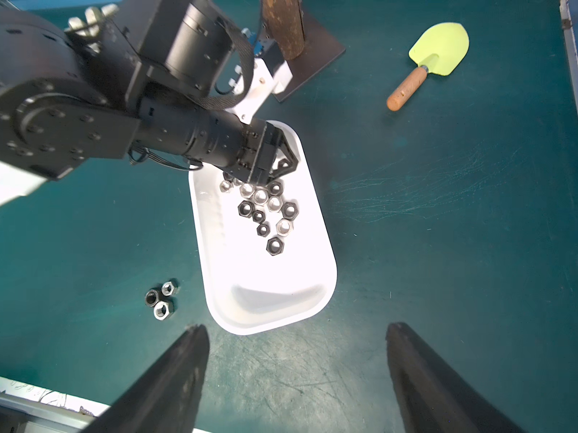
Measured from the camera, pixel 283,146 is 32.2 cm away.
Measured from the camera, pixel 447,136 is 36.8 cm away.
Measured from the camera, pixel 101,89 is 16.1 cm away.
Measured from the camera, pixel 200,20 is 17.4 cm away.
Measured from the camera, pixel 252,103 is 26.2 cm away.
Measured from the camera, pixel 116,239 is 41.3 cm away.
